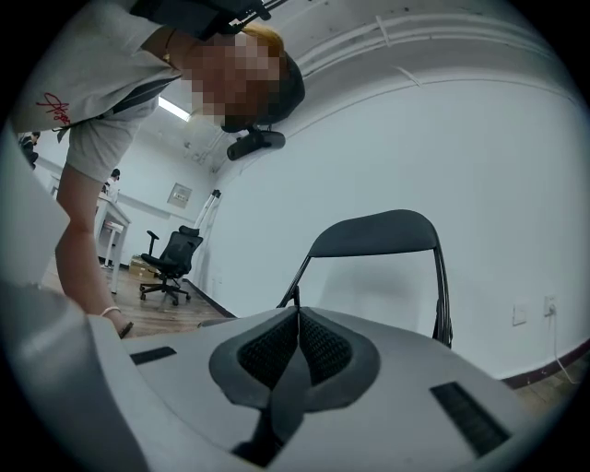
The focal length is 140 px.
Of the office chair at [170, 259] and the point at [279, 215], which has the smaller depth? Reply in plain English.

For the office chair at [170, 259] versus the point at [279, 215], closer to the camera is the point at [279, 215].

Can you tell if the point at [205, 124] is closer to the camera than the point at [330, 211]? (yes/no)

no

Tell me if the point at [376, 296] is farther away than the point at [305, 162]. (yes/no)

no

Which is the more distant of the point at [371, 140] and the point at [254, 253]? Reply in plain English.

For the point at [371, 140] versus the point at [254, 253], the deeper object is the point at [254, 253].

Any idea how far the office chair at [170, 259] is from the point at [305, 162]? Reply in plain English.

The 3D distance between the office chair at [170, 259] and the point at [305, 162] comes to 1.857 m.

